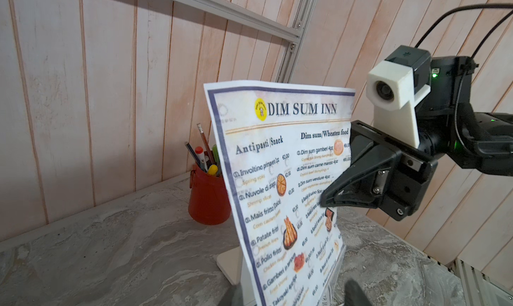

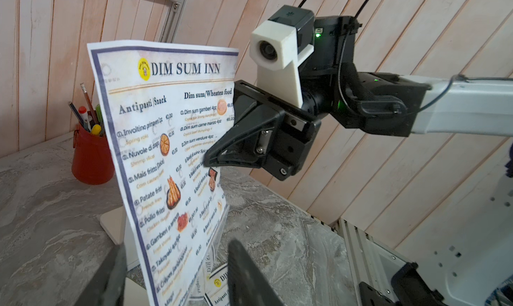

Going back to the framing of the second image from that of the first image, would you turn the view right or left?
right
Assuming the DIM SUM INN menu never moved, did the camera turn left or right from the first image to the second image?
right
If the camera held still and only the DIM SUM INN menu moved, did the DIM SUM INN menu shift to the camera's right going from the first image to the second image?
no
